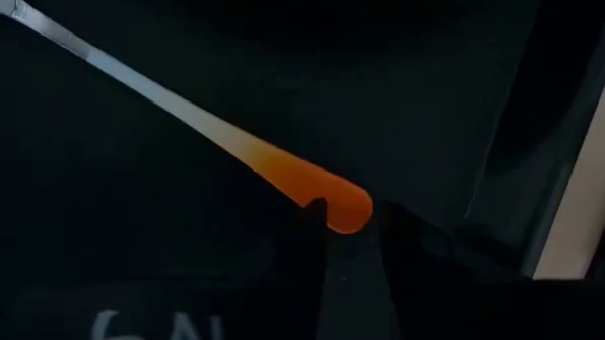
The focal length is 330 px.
the fork at pixel (x=203, y=127) distance from fingertips: 5.7 cm
